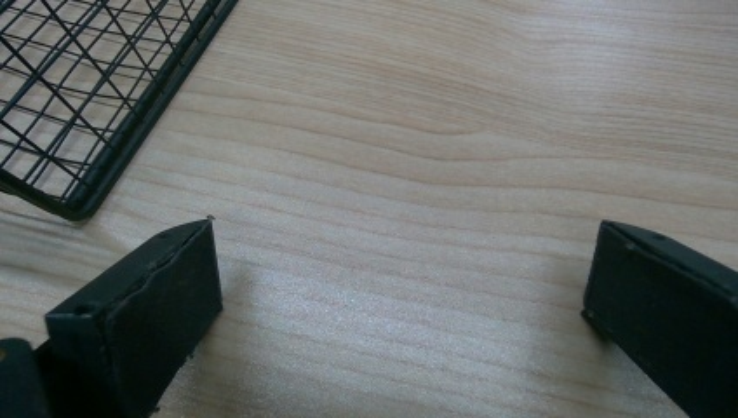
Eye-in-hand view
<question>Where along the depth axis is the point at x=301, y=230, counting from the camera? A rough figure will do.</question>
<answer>about 105 mm</answer>
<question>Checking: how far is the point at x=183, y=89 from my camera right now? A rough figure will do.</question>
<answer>about 128 mm</answer>
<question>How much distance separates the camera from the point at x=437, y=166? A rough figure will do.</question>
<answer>about 113 mm</answer>
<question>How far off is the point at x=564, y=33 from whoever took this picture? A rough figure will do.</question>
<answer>about 140 mm</answer>
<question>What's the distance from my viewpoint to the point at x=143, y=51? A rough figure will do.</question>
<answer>about 136 mm</answer>
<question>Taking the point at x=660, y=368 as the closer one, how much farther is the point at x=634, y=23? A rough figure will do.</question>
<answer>about 75 mm</answer>
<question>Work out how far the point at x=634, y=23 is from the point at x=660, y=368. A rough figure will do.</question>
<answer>about 133 mm</answer>
